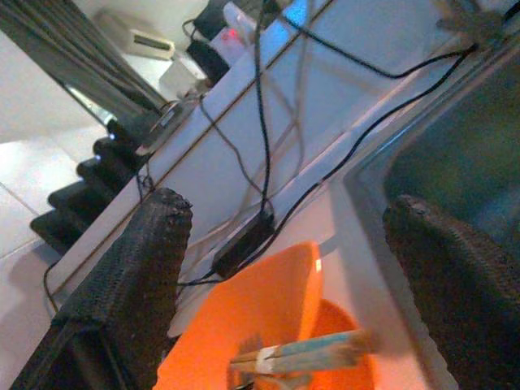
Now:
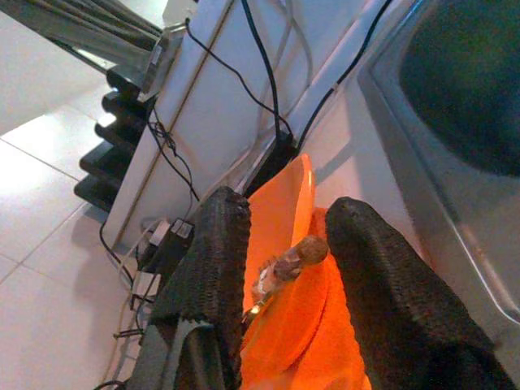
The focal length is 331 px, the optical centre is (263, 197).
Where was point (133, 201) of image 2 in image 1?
[94, 247]
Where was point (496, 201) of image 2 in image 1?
hidden
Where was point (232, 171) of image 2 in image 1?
[208, 238]
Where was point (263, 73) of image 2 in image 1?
[260, 155]
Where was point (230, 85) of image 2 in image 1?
[226, 159]
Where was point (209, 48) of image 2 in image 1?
[214, 122]
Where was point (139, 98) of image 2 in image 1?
[138, 151]
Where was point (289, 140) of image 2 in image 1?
[270, 221]
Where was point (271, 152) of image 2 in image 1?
[251, 228]
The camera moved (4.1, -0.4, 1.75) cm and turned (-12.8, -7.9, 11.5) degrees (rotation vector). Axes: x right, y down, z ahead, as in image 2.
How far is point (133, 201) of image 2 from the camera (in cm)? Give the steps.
Same point in image 1: (94, 247)
Lens distortion: small
Without the rotation = (94, 247) rotated by (12.8, 7.9, -11.5) degrees = (155, 198)
Disparity in x = 155 - 133 = 22 px
Pixels from centre = 155 - 263 = -108 px
Depth = (focal length * move right - pixels from centre * move ahead) / disparity = (331 * 4.1 - (-108) * 1.75) / 22 = (1357.1 - (-189)) / 22 = 1546.1 / 22 = 70.3 cm
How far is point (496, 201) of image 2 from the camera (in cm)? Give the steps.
Same point in image 1: hidden, so can't triangulate
Depth: about 14.2 cm
